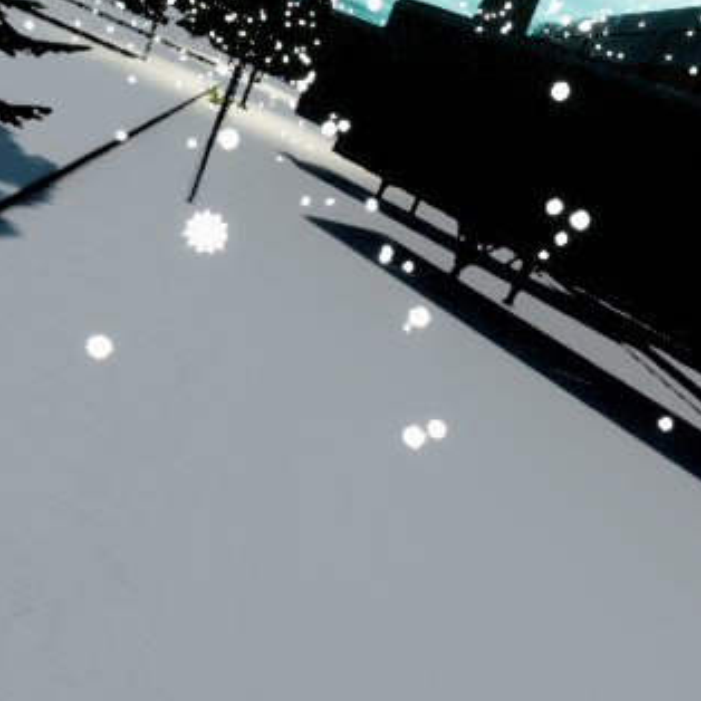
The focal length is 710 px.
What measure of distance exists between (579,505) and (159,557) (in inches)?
177

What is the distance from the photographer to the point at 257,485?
4.71 meters

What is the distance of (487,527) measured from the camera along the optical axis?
564 cm

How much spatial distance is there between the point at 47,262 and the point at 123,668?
4.28 meters

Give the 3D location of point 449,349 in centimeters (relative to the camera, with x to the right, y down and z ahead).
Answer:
(131, -2, 975)

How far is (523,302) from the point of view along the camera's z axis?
51.1 ft

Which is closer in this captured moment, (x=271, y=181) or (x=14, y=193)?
(x=14, y=193)

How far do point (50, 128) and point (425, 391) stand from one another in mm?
6813

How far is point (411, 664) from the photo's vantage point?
3.86 m

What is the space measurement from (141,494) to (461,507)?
9.00 ft

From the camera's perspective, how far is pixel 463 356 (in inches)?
384

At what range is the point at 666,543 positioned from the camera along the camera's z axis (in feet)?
22.8

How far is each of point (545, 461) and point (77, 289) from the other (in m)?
4.91

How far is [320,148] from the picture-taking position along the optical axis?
27.3 metres

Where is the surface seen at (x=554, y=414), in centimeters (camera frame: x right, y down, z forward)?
(253, 80, 917)

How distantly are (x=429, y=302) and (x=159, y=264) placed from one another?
5442 millimetres

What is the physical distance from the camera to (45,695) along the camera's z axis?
2627mm

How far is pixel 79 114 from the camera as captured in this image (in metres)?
12.0

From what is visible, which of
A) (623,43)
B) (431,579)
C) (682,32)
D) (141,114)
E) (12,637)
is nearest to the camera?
(12,637)

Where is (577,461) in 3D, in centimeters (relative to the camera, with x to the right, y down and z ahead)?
(243, 119, 794)

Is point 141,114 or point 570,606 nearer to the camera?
point 570,606

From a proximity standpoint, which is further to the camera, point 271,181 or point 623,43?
point 623,43

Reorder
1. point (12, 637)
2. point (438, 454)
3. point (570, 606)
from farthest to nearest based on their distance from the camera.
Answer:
1. point (438, 454)
2. point (570, 606)
3. point (12, 637)
